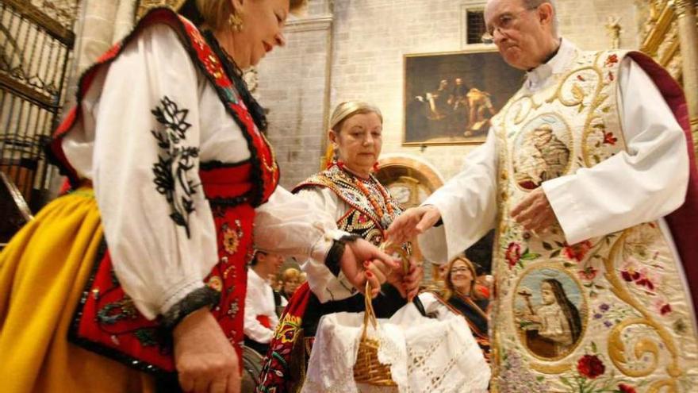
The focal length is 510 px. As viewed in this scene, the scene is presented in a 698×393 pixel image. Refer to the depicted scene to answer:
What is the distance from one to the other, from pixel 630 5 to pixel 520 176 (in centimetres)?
1043

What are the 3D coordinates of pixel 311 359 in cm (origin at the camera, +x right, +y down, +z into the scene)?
(-18, 78, 244)

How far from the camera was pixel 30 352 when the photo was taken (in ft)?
3.45

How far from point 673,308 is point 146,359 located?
1614 millimetres

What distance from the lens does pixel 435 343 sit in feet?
8.04

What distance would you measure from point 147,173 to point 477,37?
10972 millimetres

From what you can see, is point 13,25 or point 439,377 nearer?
point 439,377

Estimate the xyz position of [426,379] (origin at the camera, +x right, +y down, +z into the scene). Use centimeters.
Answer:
(36, 85, 238)

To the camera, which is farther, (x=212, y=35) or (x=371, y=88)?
(x=371, y=88)

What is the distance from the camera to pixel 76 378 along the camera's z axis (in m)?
1.10

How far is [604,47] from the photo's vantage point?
1032cm

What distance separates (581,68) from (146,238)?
188 cm

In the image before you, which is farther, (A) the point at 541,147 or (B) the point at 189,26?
(A) the point at 541,147

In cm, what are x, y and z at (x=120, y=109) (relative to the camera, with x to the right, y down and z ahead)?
(-52, -20, 116)

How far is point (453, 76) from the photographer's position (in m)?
10.8

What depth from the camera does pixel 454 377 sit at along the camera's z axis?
7.92 feet

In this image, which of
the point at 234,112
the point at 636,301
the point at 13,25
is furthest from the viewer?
the point at 13,25

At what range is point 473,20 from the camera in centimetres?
1121

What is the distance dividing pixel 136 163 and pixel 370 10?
11.4m

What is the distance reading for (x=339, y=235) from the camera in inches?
76.7

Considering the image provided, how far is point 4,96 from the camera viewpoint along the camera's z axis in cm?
647

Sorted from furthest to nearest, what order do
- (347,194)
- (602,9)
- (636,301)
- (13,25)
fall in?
(602,9) → (13,25) → (347,194) → (636,301)

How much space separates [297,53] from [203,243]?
1092 cm
